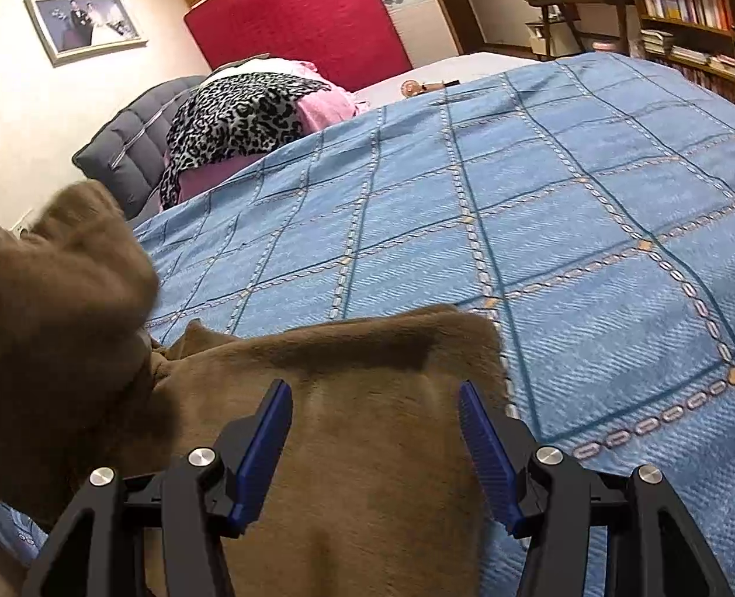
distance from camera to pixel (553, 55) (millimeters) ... 2388
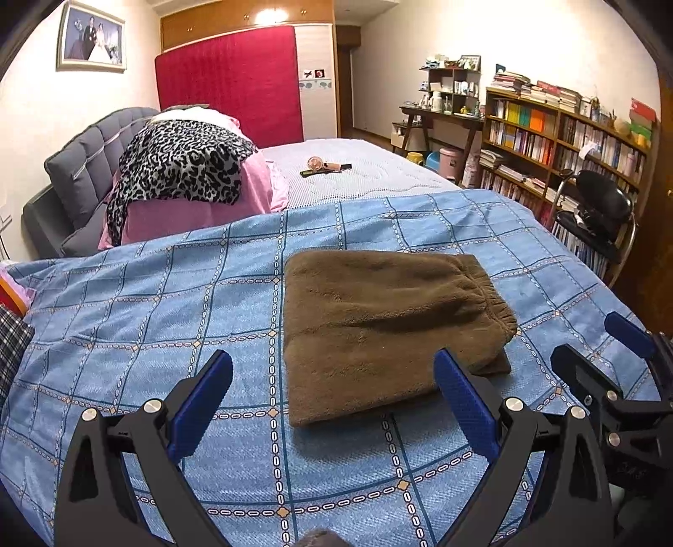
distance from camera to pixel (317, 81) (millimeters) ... 2870
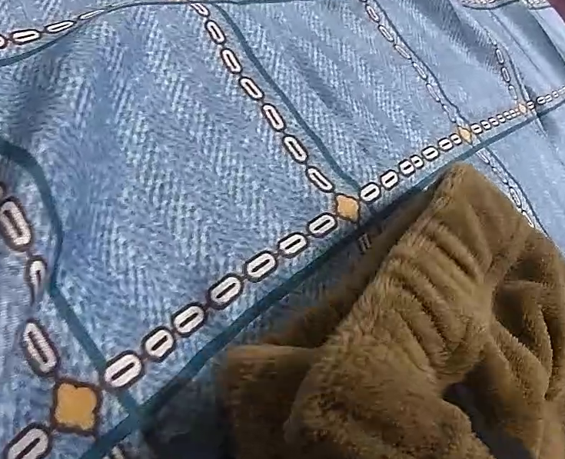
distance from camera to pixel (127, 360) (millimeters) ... 110
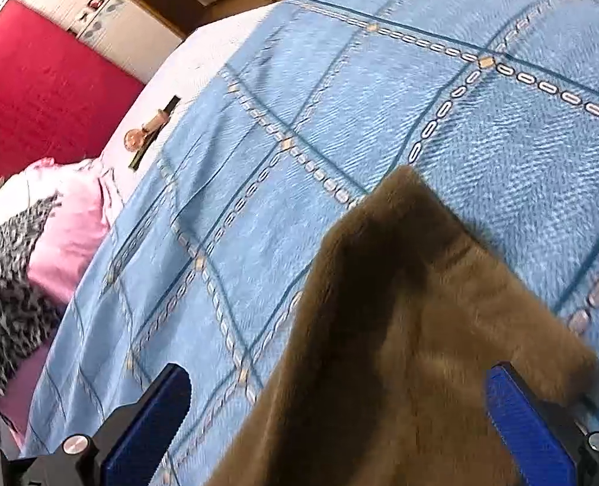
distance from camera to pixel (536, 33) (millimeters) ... 170
